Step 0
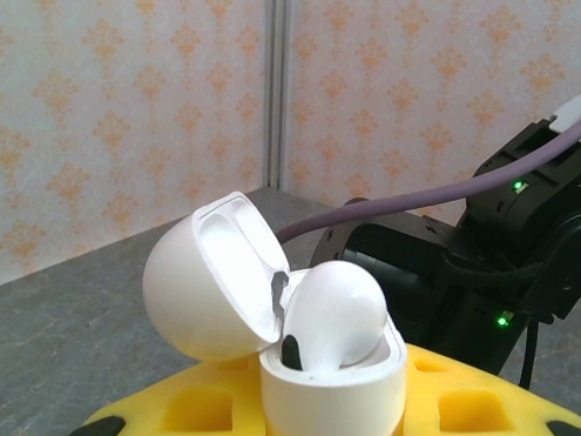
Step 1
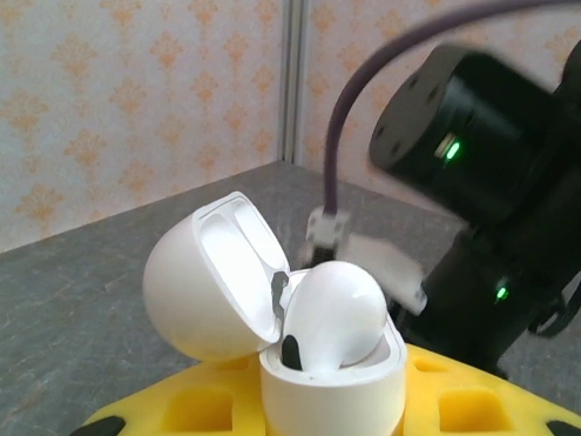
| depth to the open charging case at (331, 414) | 57 millimetres |
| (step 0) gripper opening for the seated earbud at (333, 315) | 15 millimetres |
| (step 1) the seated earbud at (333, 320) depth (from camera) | 64 millimetres |
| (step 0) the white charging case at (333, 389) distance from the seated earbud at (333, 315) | 10 millimetres |
